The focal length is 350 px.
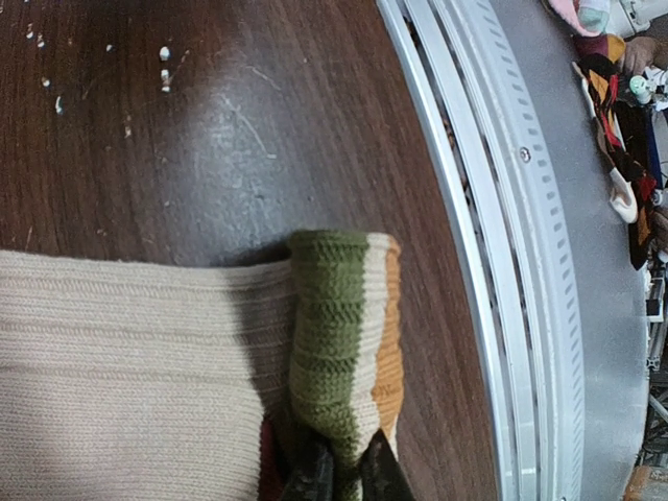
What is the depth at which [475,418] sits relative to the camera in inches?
5.91

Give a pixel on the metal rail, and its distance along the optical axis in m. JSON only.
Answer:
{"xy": [502, 261], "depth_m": 0.169}

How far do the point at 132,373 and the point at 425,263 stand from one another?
109 millimetres

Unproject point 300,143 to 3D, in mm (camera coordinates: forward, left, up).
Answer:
(110, 14, 38)

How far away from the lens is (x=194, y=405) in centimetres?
7.8

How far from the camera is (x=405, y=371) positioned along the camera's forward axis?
0.13m

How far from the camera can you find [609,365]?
281mm

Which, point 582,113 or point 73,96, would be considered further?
point 582,113

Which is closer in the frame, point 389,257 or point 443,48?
point 389,257

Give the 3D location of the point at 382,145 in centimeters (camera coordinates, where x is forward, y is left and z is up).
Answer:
(13.0, -1.5, 4.4)

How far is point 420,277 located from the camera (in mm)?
135

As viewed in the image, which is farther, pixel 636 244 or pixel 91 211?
pixel 636 244

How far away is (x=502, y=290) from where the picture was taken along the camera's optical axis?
0.547 feet

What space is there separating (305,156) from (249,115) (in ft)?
0.07

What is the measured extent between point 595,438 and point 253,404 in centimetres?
35.6

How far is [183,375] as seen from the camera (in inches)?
3.12

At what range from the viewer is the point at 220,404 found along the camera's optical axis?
82 mm

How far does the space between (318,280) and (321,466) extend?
0.142 ft
